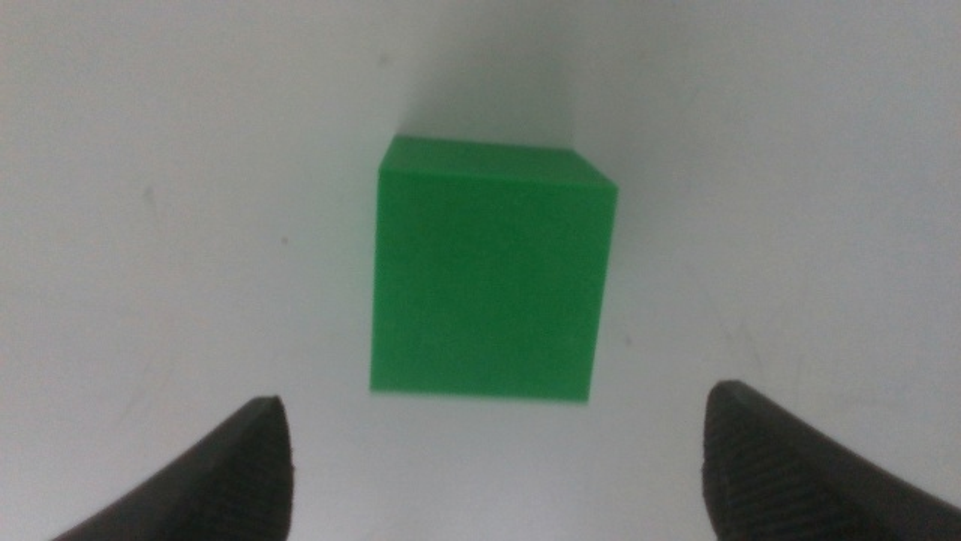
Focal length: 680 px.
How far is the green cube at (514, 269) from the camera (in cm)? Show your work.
Actual size ≈ 4.9 cm
Endpoints: (375, 262), (603, 274)
Size in pixels = √((603 − 375)² + (274 − 262)²) = 228 px
Depth = focal length × actual size ÷ size in pixels = 680 × 4.9 ÷ 228 = 14.6 cm
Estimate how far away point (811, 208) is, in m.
0.193
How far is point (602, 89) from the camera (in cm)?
17.9
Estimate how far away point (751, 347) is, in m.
0.205
